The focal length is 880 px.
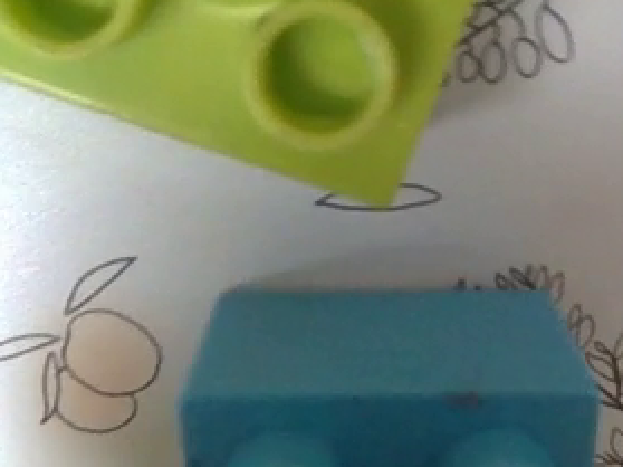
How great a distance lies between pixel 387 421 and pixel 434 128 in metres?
0.027

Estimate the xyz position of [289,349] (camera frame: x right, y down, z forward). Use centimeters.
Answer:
(-0.2, 0.9, 7.1)

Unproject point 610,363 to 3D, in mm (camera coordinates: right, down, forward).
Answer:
(30, 13, 84)

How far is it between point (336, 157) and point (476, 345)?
0.022 m

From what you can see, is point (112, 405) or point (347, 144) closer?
point (347, 144)

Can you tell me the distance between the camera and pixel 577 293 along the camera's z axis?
8.2 cm

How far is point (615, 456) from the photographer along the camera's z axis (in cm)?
8.8

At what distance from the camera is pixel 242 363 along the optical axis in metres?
0.069

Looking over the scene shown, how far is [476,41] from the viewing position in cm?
7.4

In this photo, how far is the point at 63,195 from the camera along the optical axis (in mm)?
79

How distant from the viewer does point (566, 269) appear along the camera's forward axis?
3.19 inches

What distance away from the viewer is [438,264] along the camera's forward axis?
8.1 centimetres

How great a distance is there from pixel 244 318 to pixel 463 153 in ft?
0.080

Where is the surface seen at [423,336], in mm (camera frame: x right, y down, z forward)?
(9, 9, 72)

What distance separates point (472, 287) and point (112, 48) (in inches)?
1.63

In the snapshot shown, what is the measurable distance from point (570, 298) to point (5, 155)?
53mm

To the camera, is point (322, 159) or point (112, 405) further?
point (112, 405)

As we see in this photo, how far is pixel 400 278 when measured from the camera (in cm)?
8.2

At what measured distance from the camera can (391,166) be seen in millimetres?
59

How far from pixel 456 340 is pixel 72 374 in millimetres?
38
